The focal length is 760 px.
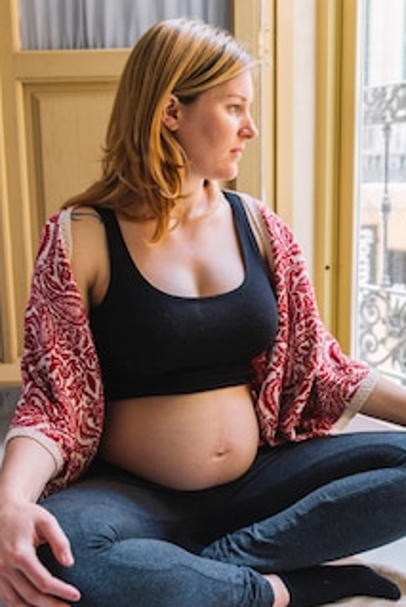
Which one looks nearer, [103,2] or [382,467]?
[382,467]

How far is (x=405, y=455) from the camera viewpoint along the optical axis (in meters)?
1.17

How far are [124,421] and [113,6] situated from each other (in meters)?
1.17

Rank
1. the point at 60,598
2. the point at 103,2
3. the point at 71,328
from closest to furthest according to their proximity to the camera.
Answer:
the point at 60,598 → the point at 71,328 → the point at 103,2

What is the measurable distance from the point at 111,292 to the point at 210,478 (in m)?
0.34

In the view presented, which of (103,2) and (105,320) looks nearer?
(105,320)

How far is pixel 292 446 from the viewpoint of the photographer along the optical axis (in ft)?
4.27

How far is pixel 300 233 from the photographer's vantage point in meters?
1.99

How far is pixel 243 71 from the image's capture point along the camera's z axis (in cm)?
118

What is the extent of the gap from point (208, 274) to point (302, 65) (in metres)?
0.95

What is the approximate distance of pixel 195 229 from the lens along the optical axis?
125cm

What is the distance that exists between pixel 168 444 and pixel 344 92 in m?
1.17

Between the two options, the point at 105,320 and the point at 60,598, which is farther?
the point at 105,320

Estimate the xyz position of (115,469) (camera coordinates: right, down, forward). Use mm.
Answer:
(-140, 264, 1209)

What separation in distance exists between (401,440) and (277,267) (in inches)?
13.6

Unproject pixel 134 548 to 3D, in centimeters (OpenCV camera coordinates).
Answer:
(-9, 32, 100)

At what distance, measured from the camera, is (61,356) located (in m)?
1.11

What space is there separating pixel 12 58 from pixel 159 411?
1123 mm

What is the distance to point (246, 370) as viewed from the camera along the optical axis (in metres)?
1.26

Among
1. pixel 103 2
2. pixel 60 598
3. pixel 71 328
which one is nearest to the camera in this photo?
pixel 60 598

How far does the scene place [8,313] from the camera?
198 centimetres

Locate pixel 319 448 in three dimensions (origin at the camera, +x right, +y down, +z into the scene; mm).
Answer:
(193, 242, 1265)

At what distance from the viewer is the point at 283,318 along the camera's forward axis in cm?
127
